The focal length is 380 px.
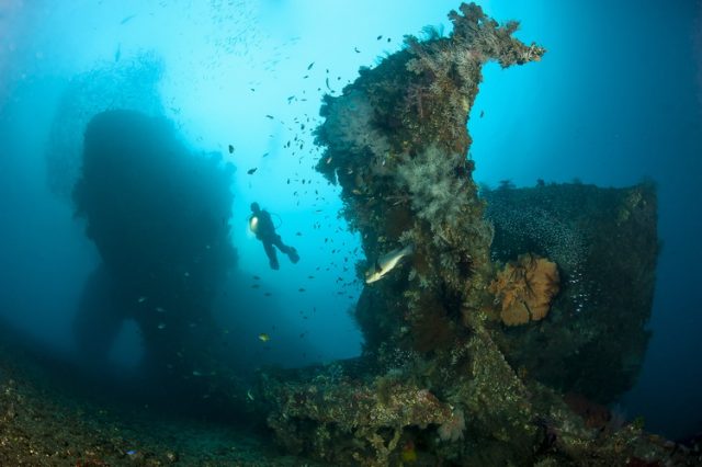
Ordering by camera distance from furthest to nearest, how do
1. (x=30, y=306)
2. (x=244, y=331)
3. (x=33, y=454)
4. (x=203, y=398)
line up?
(x=30, y=306)
(x=244, y=331)
(x=203, y=398)
(x=33, y=454)

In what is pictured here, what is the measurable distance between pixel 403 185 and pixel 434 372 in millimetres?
2575

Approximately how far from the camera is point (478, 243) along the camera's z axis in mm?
5227

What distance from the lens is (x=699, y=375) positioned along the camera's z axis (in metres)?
44.7

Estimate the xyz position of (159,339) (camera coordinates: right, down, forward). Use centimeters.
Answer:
(-802, 444, 1598)

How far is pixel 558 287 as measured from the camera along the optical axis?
25.4ft

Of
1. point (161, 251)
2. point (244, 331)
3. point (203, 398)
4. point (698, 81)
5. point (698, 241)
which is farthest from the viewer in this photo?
point (698, 241)

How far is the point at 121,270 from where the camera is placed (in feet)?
54.8

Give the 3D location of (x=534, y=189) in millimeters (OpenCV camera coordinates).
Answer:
(4593, -1111, 9531)

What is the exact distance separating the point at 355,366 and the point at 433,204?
3121mm

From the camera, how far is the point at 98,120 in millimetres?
17844

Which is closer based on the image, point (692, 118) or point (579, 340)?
point (579, 340)

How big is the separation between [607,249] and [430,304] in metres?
5.51

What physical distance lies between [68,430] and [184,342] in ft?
40.1

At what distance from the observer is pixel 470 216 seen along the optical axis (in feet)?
17.0

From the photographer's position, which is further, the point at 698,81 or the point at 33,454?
the point at 698,81

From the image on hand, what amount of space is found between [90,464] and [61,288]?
51436mm

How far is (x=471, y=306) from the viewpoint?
5086 millimetres

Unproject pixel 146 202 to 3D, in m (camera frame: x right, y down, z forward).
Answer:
(-9.26, -1.42, 17.27)

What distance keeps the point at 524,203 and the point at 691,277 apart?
81998 mm

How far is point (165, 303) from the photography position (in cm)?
1647

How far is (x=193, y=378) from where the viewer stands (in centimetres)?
1410

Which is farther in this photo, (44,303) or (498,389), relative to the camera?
(44,303)
